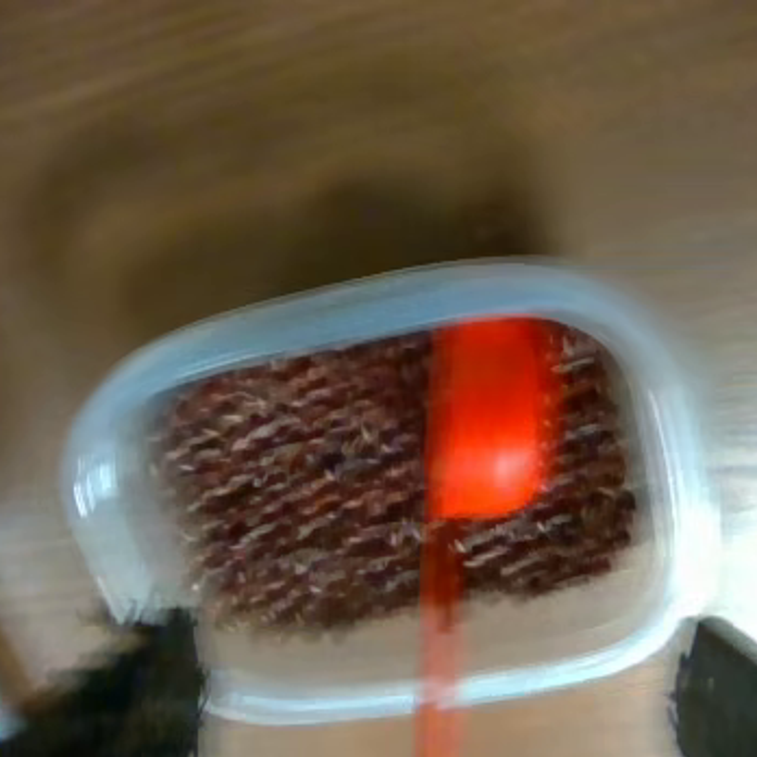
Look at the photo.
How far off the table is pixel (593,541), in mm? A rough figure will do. 48 millimeters
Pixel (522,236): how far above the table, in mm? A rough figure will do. 0 millimeters
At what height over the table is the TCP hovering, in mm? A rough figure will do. 152 millimeters
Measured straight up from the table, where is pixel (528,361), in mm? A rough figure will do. 48 millimeters
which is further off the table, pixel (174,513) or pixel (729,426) pixel (174,513)
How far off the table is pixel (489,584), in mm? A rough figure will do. 49 millimeters
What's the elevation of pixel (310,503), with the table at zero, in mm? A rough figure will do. 46 millimeters
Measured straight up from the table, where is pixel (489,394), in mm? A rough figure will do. 51 millimeters
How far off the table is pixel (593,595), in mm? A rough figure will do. 54 millimeters
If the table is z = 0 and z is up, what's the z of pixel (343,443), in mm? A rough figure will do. 44 millimeters
